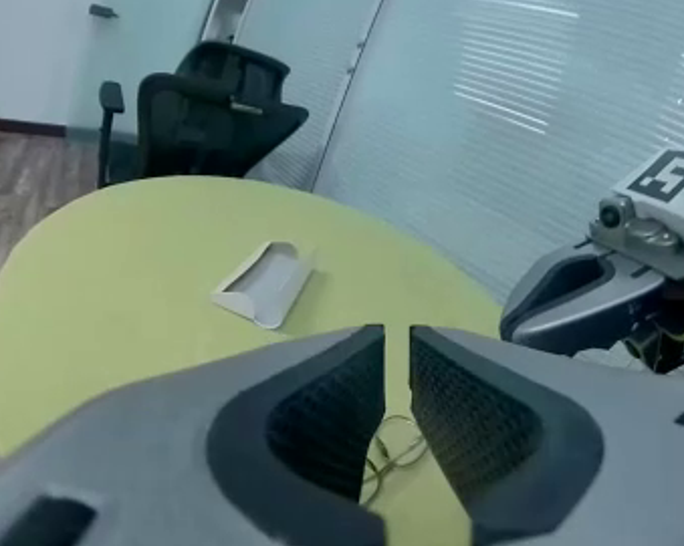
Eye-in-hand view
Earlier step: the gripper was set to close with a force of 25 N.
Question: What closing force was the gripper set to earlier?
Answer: 25 N

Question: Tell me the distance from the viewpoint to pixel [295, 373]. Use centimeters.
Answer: 9 cm

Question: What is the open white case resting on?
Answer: It is resting on the yellow-green table.

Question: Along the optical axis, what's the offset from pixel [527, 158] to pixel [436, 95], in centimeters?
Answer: 12 cm

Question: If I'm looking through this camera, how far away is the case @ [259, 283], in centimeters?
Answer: 43 cm

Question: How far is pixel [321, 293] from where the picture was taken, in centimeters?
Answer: 48 cm

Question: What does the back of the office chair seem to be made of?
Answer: It seems to be made of black mesh.

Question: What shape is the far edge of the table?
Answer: The far edge of the table is rounded.

